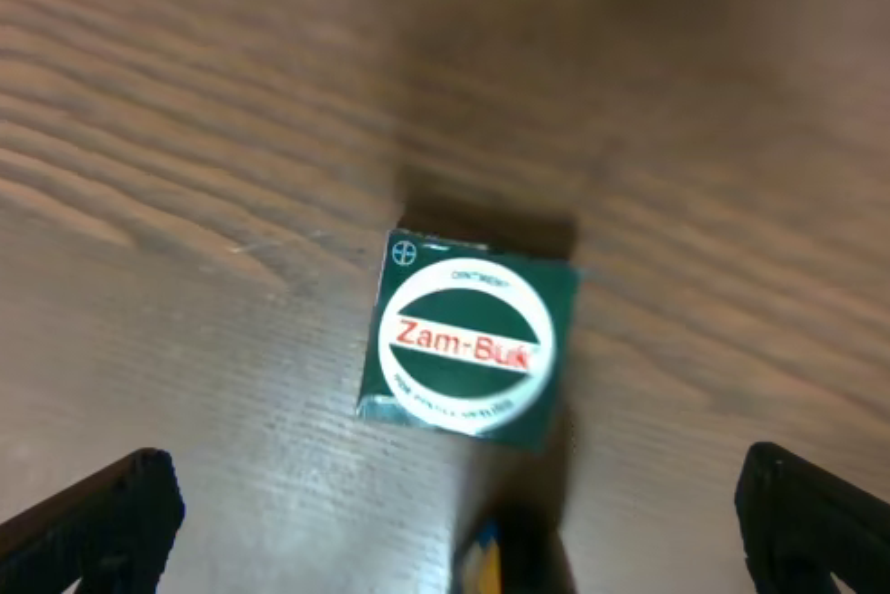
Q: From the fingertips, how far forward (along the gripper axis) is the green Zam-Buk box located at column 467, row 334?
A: 89 millimetres
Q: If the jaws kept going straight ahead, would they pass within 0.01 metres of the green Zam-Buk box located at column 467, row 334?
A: No
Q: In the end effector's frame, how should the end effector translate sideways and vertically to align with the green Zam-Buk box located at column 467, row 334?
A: 8 millimetres right / 29 millimetres down
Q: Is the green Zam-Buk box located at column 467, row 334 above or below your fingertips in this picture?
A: Above
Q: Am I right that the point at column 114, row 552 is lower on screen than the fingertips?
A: Yes
